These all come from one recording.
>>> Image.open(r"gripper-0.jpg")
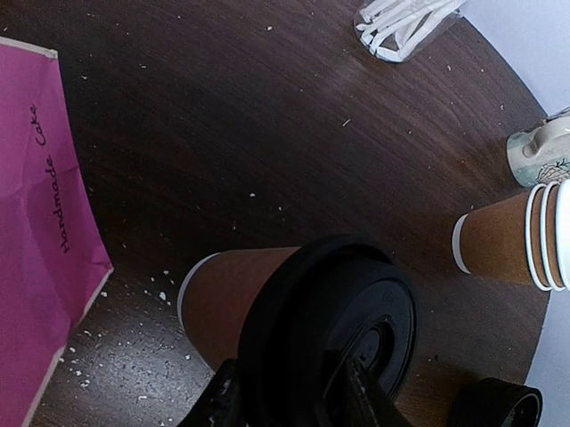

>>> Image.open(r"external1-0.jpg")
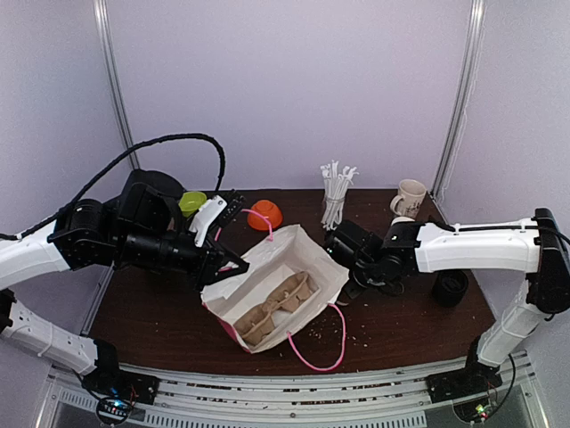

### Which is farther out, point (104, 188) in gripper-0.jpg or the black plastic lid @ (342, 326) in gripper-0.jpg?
point (104, 188) in gripper-0.jpg

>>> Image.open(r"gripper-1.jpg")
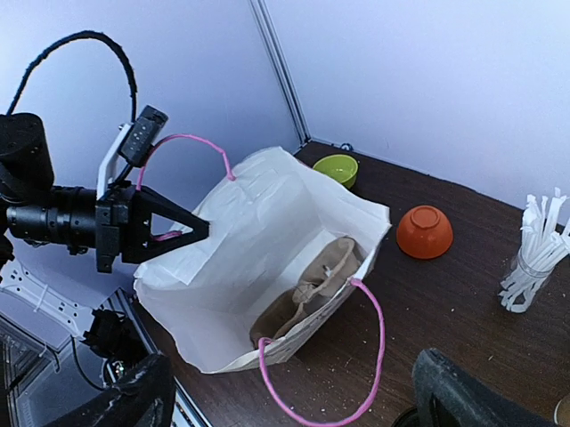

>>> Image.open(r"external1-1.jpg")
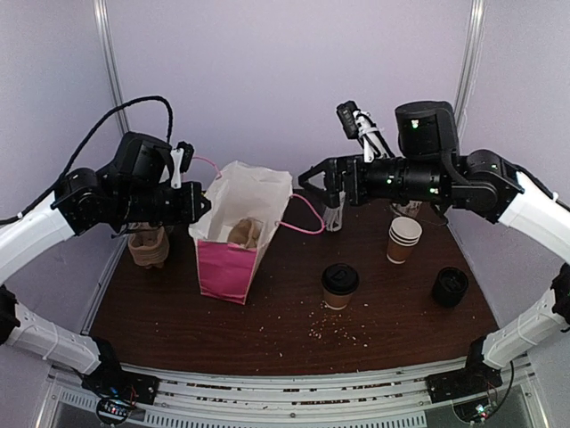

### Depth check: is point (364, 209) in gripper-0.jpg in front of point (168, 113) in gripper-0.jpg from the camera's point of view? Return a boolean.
false

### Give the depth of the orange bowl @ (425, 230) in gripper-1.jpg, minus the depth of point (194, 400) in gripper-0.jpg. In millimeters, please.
341

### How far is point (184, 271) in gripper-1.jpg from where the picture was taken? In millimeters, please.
297

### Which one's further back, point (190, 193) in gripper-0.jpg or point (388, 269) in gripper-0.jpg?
point (190, 193) in gripper-0.jpg

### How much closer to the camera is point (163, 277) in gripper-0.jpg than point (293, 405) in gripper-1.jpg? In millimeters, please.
233

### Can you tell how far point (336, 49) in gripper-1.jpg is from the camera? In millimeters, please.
644

